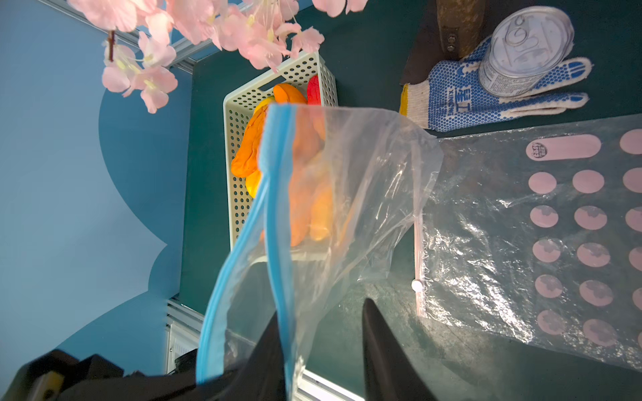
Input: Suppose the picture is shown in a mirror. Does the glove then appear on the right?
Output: no
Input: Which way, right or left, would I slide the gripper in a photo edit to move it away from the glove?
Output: left
